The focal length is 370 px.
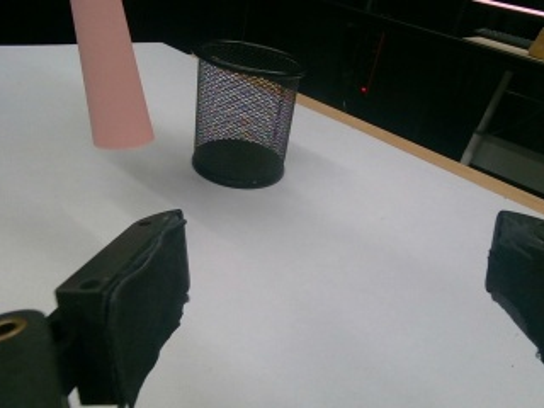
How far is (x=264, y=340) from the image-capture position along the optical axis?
0.632 ft

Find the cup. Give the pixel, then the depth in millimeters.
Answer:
[243, 111], 277 millimeters

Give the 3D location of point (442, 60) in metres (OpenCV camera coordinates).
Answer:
(0.735, -0.619, 1.524)

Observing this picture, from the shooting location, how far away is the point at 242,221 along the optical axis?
0.275 metres

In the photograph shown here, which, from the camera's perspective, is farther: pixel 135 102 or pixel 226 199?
pixel 226 199

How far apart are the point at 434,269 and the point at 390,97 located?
1.659m

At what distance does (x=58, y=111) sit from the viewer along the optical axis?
37.8 centimetres

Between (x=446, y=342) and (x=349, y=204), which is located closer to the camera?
(x=446, y=342)

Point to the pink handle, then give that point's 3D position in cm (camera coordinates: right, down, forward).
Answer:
[109,77], at (-7.7, -6.0, 18.2)

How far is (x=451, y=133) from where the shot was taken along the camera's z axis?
1.583 meters

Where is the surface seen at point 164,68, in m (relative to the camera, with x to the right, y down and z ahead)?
(-0.154, -0.195, 0.548)

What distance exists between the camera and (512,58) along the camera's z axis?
2.958 ft

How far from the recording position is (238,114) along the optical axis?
0.279 meters

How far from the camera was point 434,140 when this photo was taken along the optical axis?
5.406ft

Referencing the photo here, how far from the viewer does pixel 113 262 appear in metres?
0.072

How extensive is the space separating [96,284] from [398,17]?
1747 millimetres

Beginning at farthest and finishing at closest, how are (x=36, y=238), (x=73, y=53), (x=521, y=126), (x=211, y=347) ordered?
(x=521, y=126) → (x=73, y=53) → (x=36, y=238) → (x=211, y=347)

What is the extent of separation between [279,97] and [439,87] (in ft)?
5.048

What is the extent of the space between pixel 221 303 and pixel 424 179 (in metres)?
0.269
